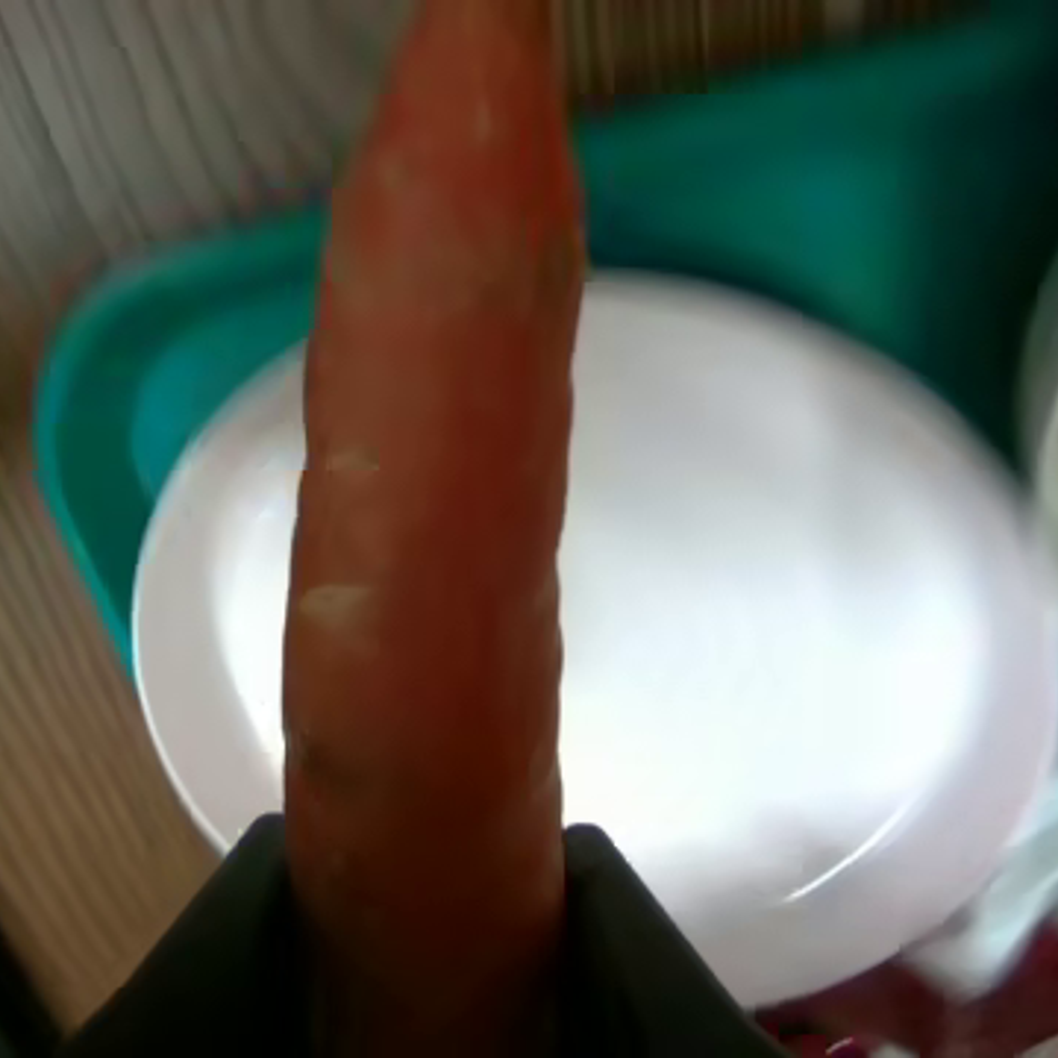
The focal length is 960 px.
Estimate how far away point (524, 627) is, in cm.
7.0
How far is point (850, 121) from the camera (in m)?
0.151
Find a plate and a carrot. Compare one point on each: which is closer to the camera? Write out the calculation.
Plate: pixel (821, 615), depth: about 19.4 cm
Carrot: pixel (421, 648), depth: about 6.7 cm
Compare the depths: 6.7 < 19.4
Closer to the camera: carrot
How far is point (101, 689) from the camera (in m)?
0.248
